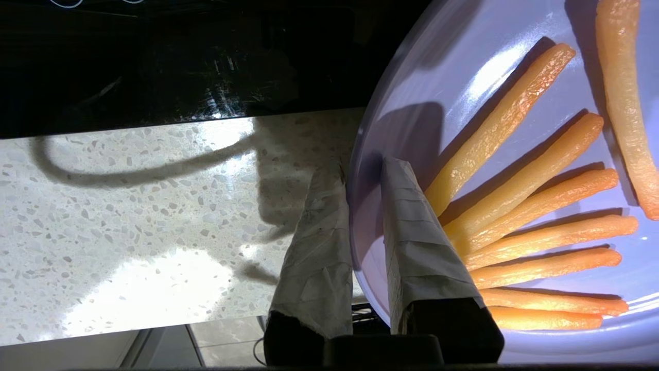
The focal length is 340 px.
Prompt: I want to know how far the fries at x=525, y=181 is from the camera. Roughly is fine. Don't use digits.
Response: one hundred thirty-seven millimetres

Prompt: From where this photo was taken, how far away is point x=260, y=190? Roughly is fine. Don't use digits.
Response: one hundred thirty-eight millimetres

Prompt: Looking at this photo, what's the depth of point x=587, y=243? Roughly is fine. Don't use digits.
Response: one hundred fifty-five millimetres

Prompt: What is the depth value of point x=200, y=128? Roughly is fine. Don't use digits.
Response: one hundred twenty-six millimetres

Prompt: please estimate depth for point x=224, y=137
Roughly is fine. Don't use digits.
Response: one hundred twenty-eight millimetres

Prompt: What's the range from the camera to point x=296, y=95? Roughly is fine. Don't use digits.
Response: one hundred nineteen millimetres

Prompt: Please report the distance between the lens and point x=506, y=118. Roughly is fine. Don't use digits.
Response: one hundred twenty-four millimetres

